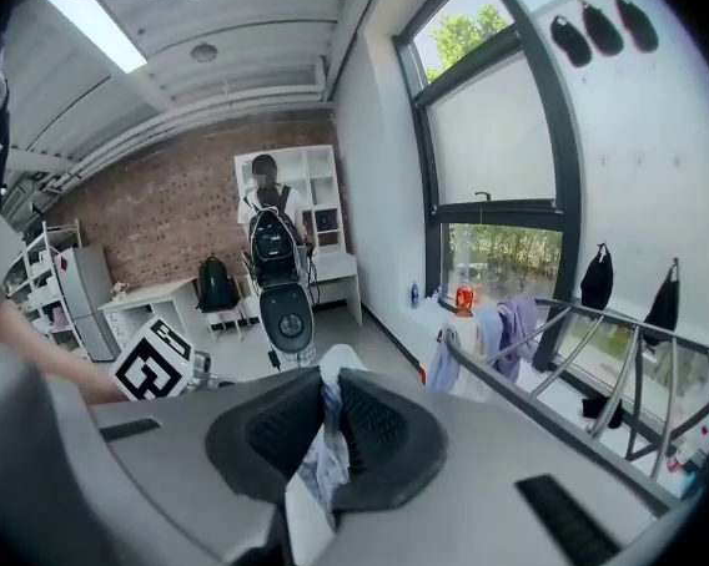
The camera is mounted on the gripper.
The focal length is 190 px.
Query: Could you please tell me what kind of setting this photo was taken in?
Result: An indoor room with a large window
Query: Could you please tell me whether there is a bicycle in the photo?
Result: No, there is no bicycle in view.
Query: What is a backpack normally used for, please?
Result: Carrying belongings on one's back
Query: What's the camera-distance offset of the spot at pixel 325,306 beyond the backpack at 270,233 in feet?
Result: 5 feet.
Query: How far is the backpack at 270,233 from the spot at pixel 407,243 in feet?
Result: 3 feet.
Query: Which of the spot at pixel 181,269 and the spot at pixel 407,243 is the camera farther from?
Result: The spot at pixel 181,269.
